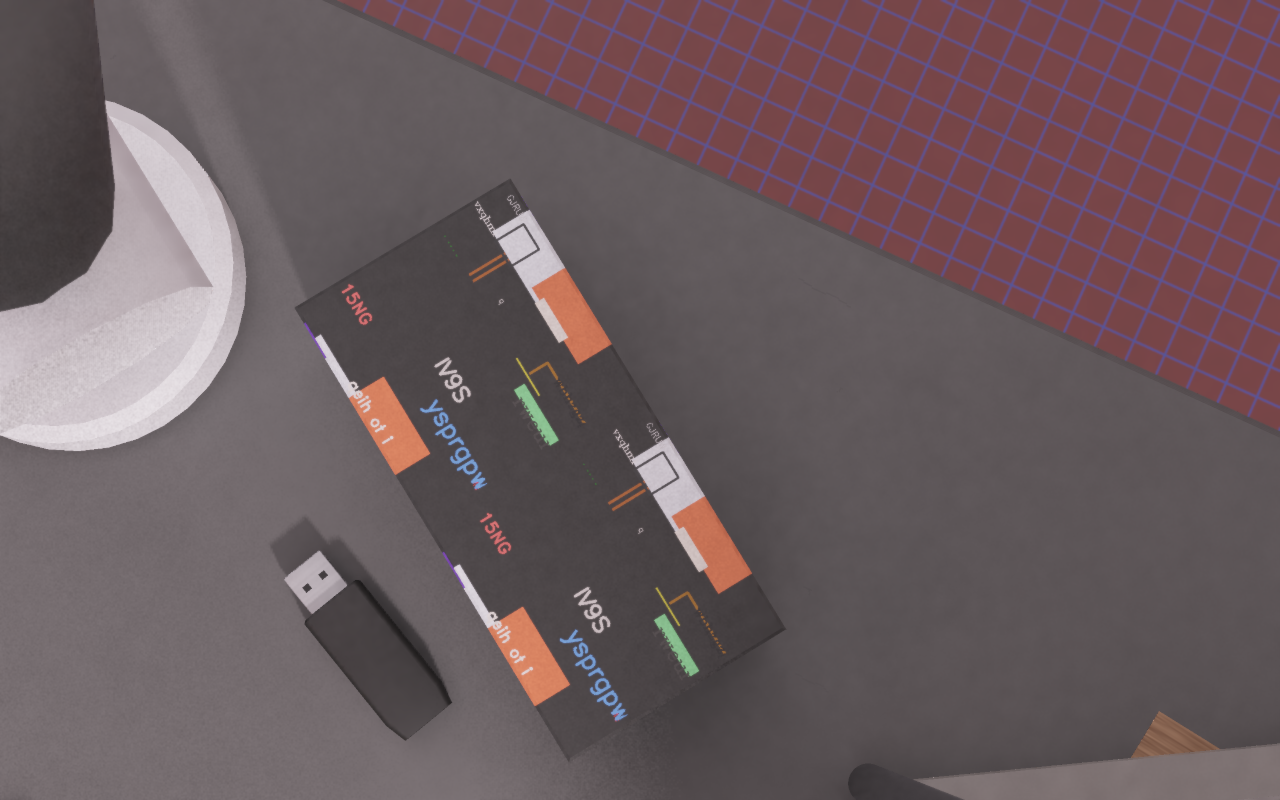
the spot at (591,333) camera depth = 0.672 meters
deeper object, the spot at (588,683) vs the spot at (882,238) = the spot at (882,238)
the plug at (368,647) distance from viewpoint = 0.735 meters
3D dist the plug at (368,647) to the spot at (418,507) = 0.079 meters
closer: the spot at (1071,197) or the box at (540,469) = the box at (540,469)
the spot at (258,592) depth (from camera) = 0.745 meters
